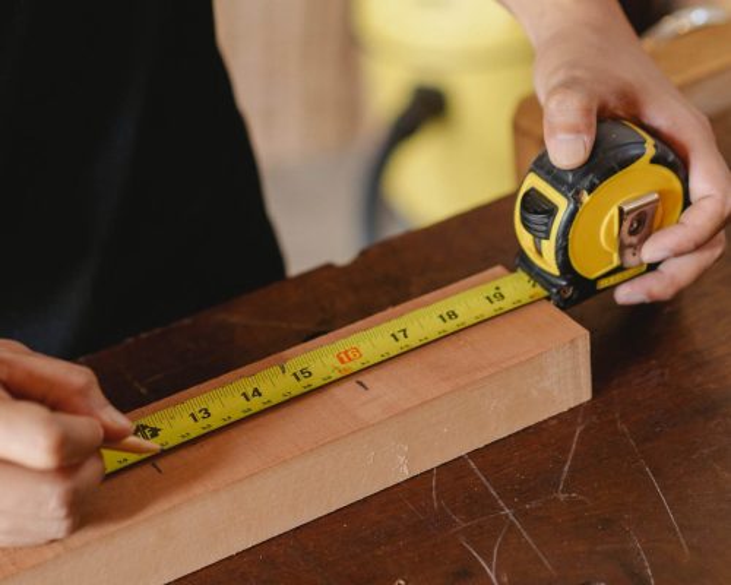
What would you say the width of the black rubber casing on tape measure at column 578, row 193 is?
~70 mm
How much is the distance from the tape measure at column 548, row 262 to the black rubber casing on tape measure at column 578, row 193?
~38 mm
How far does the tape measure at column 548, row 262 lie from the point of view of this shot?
~765 mm
